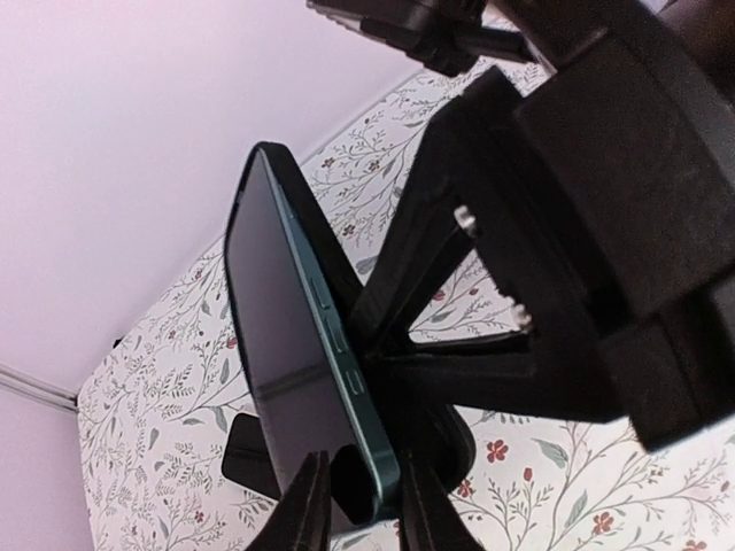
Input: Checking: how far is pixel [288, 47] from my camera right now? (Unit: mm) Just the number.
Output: 433
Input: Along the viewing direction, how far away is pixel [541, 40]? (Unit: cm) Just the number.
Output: 3.5
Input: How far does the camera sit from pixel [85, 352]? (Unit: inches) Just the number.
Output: 21.9
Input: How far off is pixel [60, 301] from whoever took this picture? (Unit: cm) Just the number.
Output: 48.1
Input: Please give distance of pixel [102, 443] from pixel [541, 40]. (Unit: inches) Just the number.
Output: 26.2
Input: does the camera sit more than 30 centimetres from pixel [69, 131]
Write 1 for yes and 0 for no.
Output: 1
